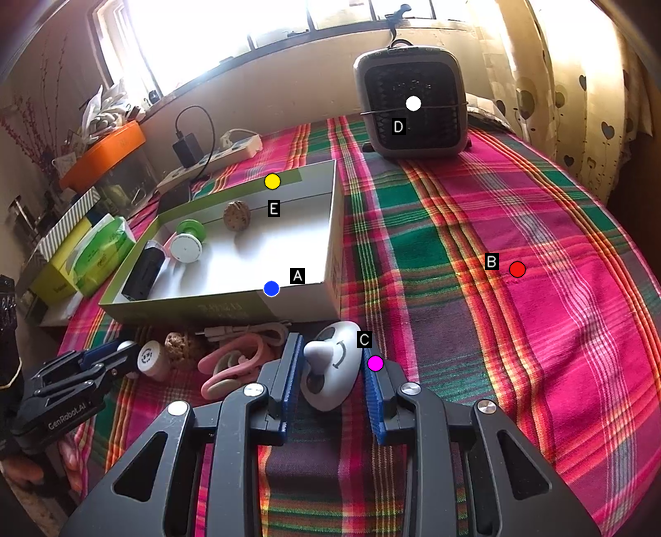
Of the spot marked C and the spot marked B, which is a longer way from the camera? spot marked B
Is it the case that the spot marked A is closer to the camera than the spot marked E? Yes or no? yes
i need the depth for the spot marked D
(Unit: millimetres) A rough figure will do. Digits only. 207
